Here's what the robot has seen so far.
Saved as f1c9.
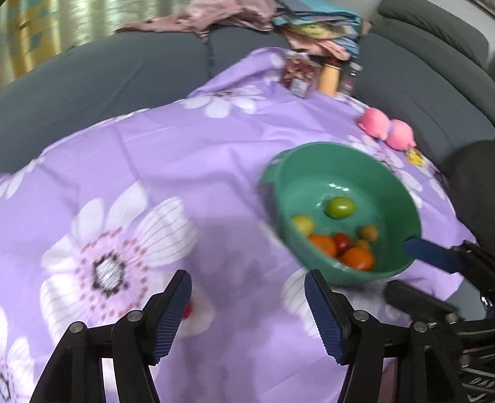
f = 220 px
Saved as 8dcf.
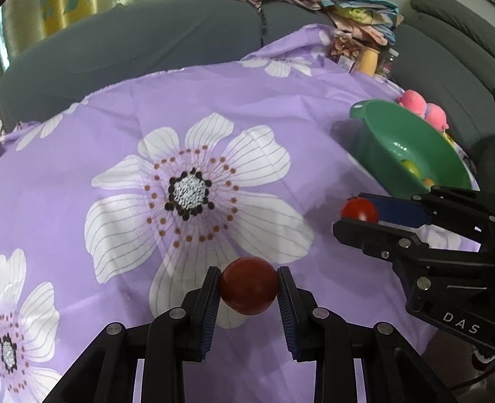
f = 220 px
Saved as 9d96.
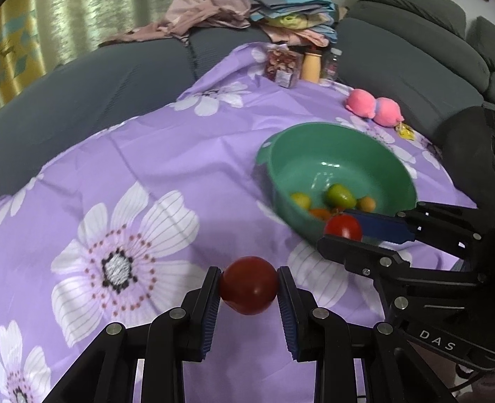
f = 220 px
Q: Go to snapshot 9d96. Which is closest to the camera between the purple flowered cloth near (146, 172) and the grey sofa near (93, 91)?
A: purple flowered cloth
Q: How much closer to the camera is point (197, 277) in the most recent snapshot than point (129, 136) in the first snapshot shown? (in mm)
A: 151
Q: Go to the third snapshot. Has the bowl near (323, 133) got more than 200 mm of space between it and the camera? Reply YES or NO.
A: YES
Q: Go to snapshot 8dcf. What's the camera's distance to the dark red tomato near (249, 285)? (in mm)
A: 99
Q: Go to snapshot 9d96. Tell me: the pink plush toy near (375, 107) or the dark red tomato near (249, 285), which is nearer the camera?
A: dark red tomato
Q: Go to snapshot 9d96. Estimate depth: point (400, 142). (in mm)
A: 492
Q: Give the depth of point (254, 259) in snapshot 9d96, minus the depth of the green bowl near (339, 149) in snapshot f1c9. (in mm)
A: -187
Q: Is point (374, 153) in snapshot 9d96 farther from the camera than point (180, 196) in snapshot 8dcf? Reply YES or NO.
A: YES
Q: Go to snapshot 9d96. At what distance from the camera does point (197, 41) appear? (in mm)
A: 489
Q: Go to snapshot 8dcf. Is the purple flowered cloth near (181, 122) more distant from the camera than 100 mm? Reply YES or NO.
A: YES
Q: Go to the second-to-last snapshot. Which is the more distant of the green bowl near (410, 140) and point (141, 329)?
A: green bowl near (410, 140)
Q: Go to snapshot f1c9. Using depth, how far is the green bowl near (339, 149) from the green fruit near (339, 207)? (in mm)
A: 86
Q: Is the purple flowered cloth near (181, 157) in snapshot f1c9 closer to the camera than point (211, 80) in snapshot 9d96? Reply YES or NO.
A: YES
